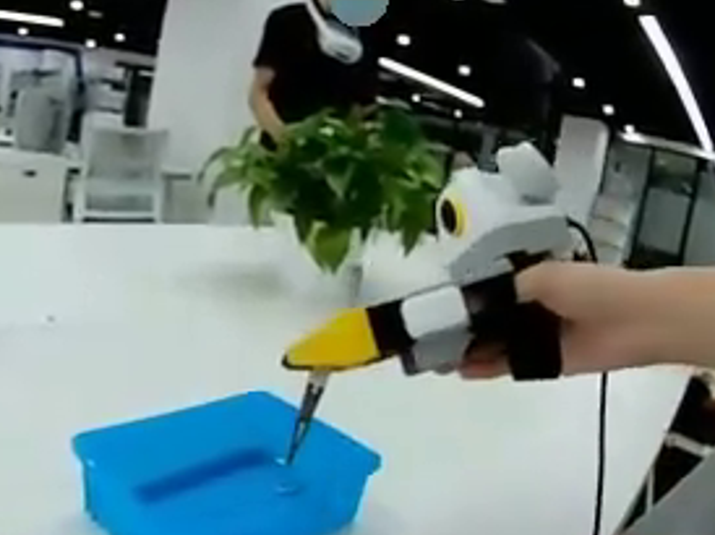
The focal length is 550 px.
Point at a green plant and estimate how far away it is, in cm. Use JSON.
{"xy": [361, 173], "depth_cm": 79.0}
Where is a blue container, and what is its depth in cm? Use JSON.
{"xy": [191, 491], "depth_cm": 35.4}
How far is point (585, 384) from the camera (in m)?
0.68
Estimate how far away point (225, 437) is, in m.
0.39
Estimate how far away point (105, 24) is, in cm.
517.5
